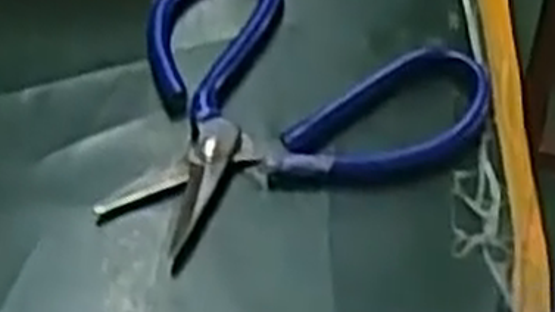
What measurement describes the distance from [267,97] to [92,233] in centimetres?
8.4

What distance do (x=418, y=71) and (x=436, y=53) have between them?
0.010 metres

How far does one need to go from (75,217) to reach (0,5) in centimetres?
10.2

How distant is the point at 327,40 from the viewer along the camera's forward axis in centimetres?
39.3

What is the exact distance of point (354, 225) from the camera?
0.340m

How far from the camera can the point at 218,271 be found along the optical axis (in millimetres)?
327

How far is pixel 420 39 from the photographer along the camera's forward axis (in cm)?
38.4

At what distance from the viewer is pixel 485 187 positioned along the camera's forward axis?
13.70 inches

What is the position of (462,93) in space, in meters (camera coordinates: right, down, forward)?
(0.060, -0.020, 0.376)

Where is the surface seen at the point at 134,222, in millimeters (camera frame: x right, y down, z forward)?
(-41, 19, 334)

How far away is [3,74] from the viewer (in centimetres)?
37.8

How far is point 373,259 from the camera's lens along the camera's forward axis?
33.4cm

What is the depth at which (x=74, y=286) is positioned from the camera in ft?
1.057

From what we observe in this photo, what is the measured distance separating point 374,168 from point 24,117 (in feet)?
0.363

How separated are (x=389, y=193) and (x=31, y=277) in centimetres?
10.7

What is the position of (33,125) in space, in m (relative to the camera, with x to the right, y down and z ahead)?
(-0.076, -0.009, 0.361)

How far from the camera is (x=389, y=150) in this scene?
350 mm

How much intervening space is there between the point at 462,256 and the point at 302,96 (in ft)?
0.274
